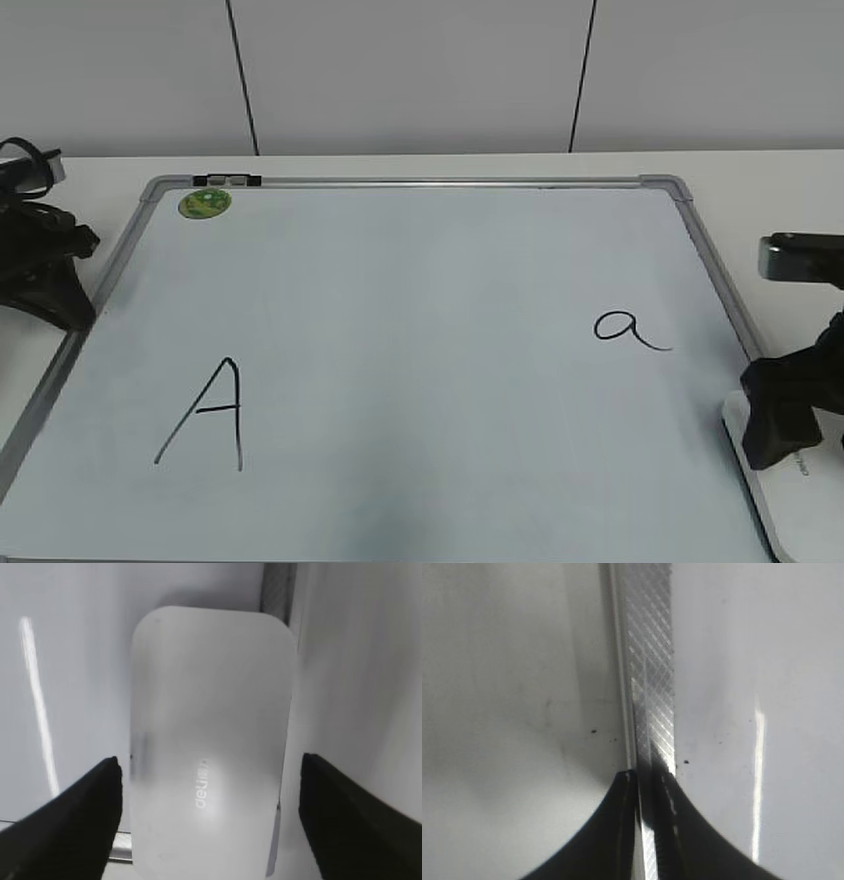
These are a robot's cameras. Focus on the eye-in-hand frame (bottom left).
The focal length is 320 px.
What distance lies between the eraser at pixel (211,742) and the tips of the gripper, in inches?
0.7 in
